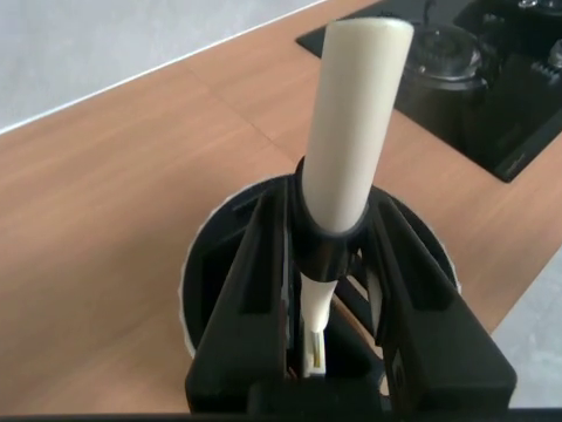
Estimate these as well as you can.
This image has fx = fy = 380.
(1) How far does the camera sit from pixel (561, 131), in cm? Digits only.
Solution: 55.4
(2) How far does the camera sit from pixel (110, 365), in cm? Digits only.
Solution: 34.9
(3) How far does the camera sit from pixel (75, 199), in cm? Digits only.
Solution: 45.7
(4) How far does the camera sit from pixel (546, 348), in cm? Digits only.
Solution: 119.9
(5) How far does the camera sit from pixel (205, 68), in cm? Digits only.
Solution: 62.4
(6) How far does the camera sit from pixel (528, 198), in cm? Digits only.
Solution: 49.1
